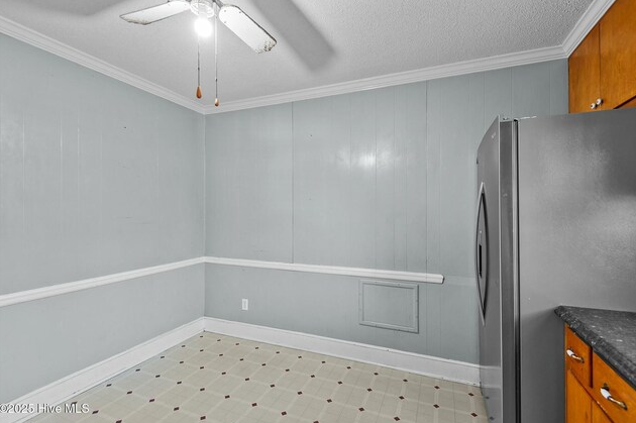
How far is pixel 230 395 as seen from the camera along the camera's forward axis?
90.8 inches

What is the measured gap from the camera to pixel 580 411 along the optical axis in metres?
1.23

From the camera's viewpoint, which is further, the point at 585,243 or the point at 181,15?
the point at 181,15

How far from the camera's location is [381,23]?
1.92 metres

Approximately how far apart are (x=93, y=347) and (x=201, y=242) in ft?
4.52

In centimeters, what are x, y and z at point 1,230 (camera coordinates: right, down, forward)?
(-200, 12, 194)

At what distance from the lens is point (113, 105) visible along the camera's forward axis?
8.54 ft

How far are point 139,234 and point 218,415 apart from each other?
1.69 meters

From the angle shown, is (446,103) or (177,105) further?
(177,105)

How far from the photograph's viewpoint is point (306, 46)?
2190mm

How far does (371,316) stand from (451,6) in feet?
7.84

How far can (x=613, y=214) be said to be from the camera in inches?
52.0

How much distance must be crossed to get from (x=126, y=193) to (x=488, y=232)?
2.84 m

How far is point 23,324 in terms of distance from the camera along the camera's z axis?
2053 millimetres

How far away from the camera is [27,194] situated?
207 centimetres

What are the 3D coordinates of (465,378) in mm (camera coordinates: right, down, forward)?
(1195, 1345, 2444)

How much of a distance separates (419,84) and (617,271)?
1.92 meters

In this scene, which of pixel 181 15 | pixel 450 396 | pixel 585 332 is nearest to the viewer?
pixel 585 332

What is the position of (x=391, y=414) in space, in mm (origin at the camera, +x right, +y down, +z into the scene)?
(504, 1394, 2081)

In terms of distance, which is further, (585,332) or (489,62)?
(489,62)

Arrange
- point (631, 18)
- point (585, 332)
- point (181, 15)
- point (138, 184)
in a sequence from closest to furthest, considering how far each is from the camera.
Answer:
point (585, 332) < point (631, 18) < point (181, 15) < point (138, 184)

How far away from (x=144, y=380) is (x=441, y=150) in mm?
3095

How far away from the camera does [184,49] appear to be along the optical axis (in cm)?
226
